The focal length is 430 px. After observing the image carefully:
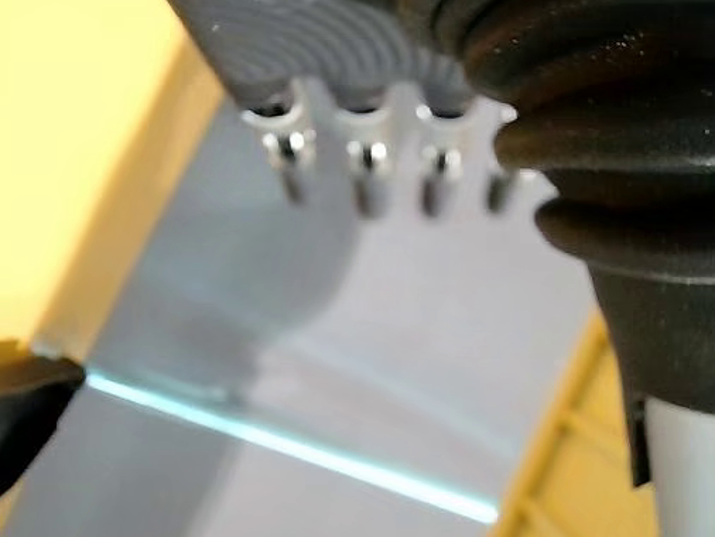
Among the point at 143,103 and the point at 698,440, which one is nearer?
the point at 698,440

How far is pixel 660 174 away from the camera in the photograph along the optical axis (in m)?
0.048

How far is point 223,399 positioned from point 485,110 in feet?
2.835

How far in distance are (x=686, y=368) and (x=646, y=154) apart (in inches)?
1.19

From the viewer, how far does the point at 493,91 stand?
6.8 cm

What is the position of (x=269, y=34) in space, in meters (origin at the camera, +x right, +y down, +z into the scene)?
(-0.018, -0.048, 0.094)

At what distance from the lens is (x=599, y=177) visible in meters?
0.055

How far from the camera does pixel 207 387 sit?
0.855 m

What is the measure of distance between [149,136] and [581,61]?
0.413m

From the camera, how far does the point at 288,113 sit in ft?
0.417

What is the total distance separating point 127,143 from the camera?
362 millimetres

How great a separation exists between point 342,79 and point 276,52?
1.6cm

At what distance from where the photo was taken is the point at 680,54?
0.045 metres

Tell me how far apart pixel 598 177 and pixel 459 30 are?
2.9 centimetres

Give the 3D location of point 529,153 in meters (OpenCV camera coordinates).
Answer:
(0.025, -0.016, 0.061)

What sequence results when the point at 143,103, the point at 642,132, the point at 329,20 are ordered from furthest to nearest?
1. the point at 143,103
2. the point at 329,20
3. the point at 642,132

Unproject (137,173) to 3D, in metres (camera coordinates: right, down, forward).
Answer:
(-0.198, -0.085, 0.412)

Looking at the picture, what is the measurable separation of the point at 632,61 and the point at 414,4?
32mm

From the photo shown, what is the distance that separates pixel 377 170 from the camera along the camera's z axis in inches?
5.83

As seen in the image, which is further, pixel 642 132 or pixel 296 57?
pixel 296 57

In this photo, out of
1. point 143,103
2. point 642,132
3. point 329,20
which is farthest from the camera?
point 143,103

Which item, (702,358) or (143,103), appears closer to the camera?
(702,358)

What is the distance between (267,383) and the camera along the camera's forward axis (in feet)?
2.870
